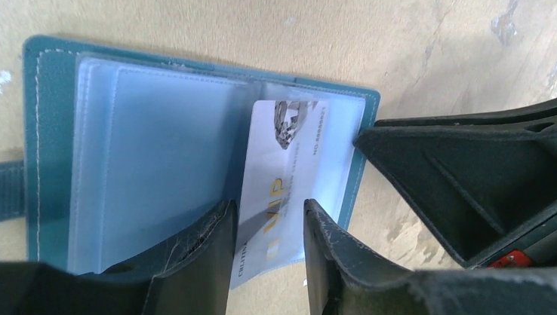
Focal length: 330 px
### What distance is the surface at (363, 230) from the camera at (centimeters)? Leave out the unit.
22.3

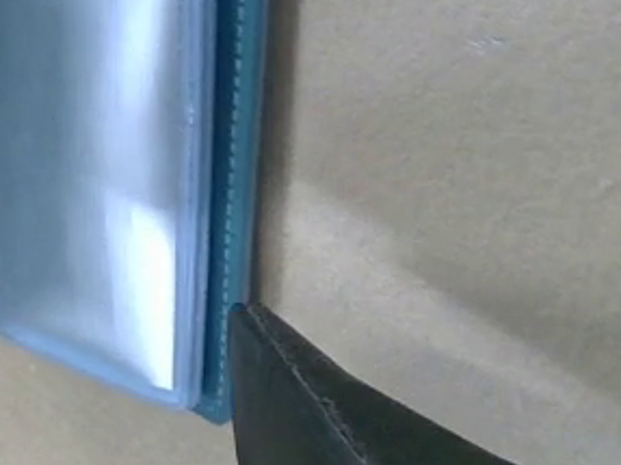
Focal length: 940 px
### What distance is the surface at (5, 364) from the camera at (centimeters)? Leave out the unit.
23.7

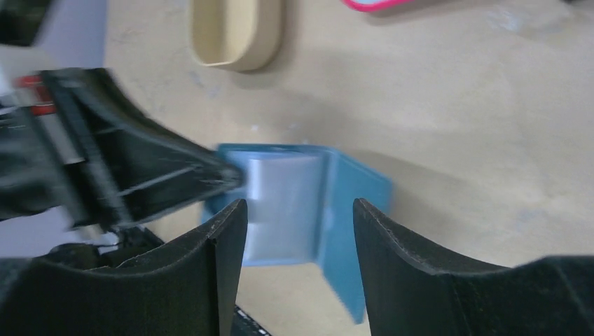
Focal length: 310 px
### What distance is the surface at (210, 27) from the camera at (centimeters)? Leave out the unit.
34.4

